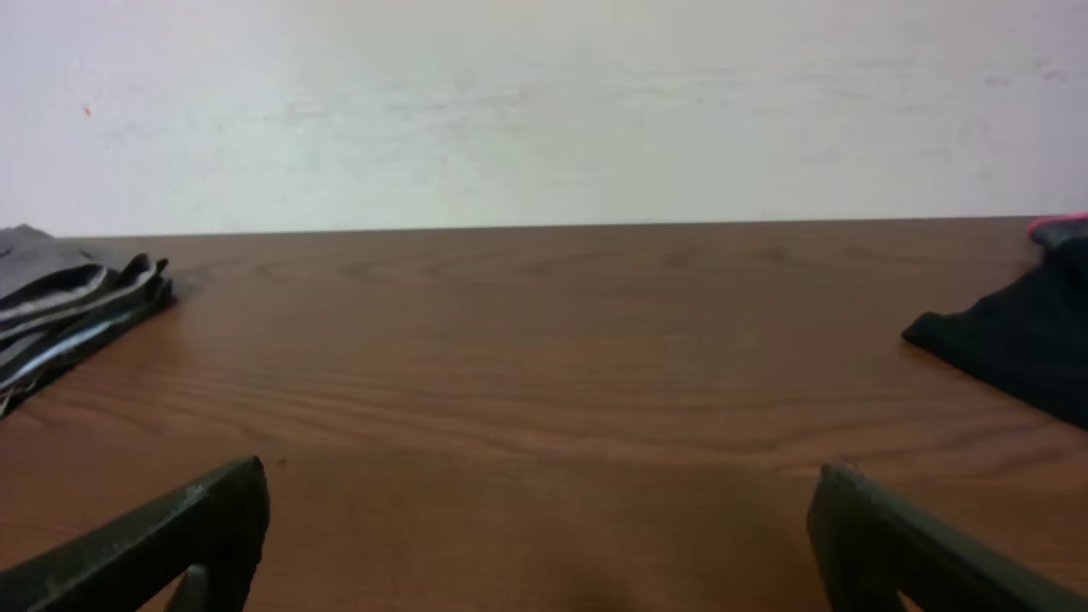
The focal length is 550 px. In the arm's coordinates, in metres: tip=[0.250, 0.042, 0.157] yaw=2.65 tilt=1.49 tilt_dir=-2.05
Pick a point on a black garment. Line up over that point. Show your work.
Black garment: at (1014, 340)
Going straight down, the gripper lands: below the picture
Error right in the picture ≈ 0.291 m
Error up in the picture ≈ 0.242 m
Picture right, in the arm's axes = (cos(yaw), sin(yaw)) = (cos(2.65), sin(2.65)) = (-0.882, 0.472)
Picture up, in the arm's axes = (-sin(yaw), cos(yaw)) = (-0.472, -0.882)
Move = error right × picture right + error up × picture up = 0.291 × (-0.882, 0.472) + 0.242 × (-0.472, -0.882) = (-0.371, -0.076) m
New position = tip + move = (0.250, 0.042) + (-0.371, -0.076) = (-0.121, -0.034) m
Length of the move = √((-0.371)² + (-0.076)²) = 0.379 m
Lined up already (within 0.02 m)? 0.379 ≥ 0.02, so no
